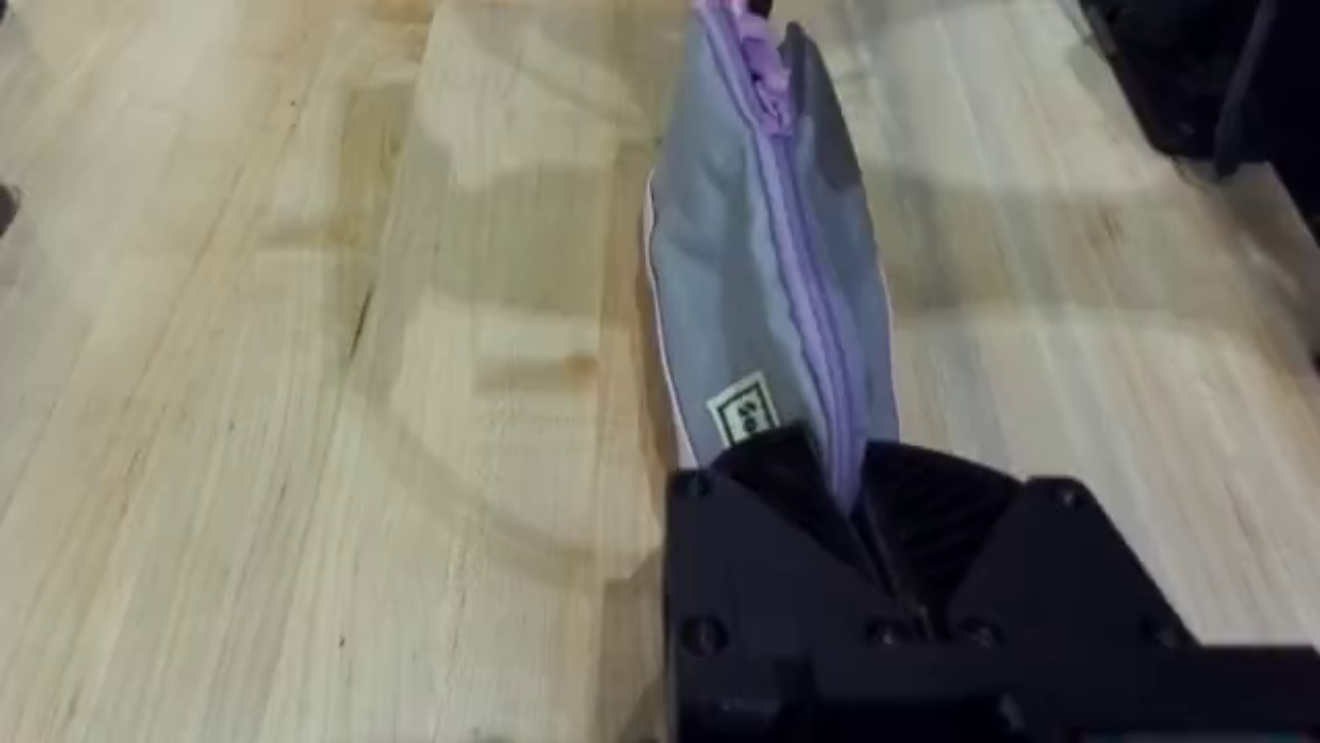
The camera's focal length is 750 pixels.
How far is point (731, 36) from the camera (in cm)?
22.1
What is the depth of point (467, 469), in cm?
26.2
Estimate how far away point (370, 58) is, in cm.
35.5
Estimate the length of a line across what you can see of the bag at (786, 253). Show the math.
Real size ≈ 6.8 cm
Edges: (650, 272), (873, 242)
Size in the image = sqrt((873 - 650)^2 + (272 - 242)^2) = 225 px
